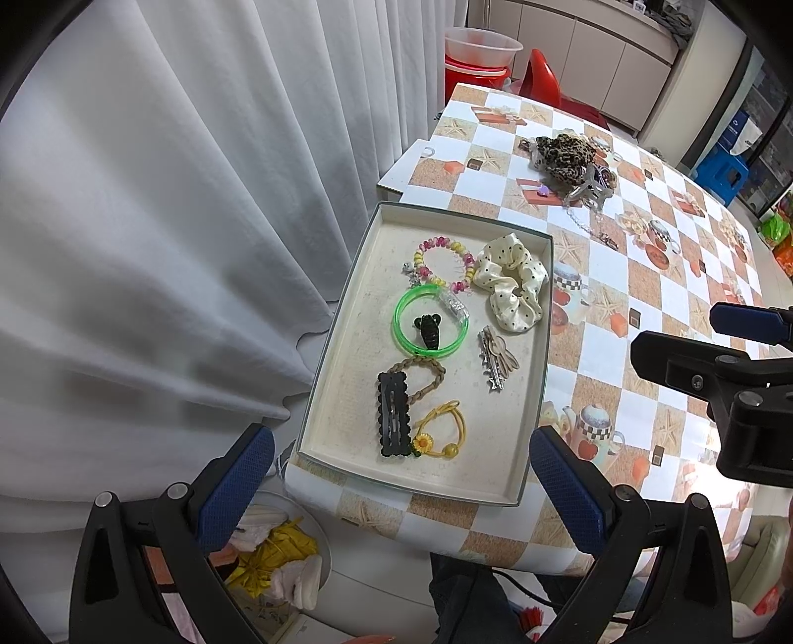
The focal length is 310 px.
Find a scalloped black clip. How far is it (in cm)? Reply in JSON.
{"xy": [392, 385], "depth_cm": 29.3}
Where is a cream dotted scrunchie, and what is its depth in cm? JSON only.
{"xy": [519, 314], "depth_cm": 30.7}
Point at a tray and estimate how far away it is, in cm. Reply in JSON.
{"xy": [340, 437], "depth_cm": 29.6}
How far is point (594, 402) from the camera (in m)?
0.288
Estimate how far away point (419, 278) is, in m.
0.337
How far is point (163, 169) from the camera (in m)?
0.254
